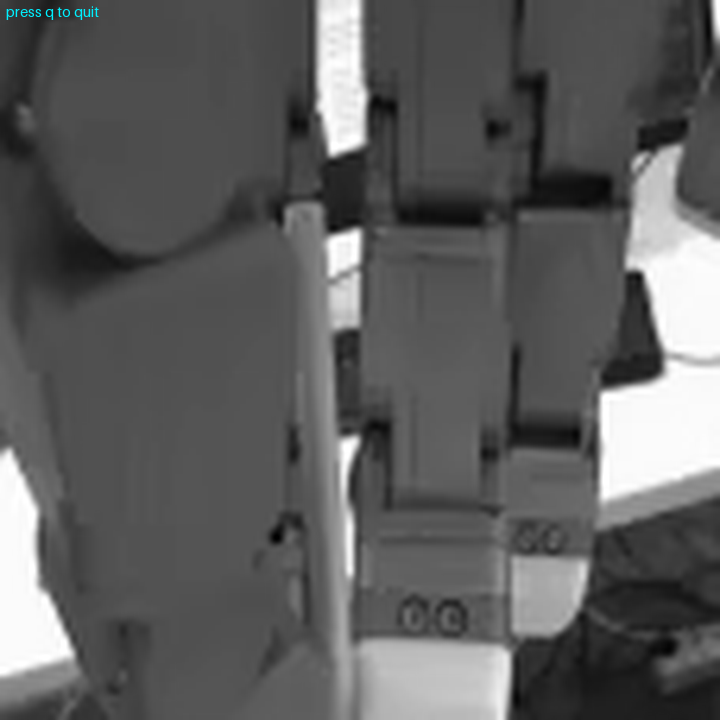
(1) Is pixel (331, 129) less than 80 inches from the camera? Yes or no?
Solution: yes
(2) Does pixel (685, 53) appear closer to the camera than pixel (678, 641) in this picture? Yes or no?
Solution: yes
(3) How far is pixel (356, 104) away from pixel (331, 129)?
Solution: They're about 1.3 inches apart.
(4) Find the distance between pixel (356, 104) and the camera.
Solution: It's about 36.8 inches away.
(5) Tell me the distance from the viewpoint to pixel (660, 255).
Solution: Depth: 36.2 inches.
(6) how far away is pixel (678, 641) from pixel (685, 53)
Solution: Roughly 35.5 inches in a straight line.
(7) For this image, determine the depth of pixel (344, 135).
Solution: Somewhere near 37.2 inches.
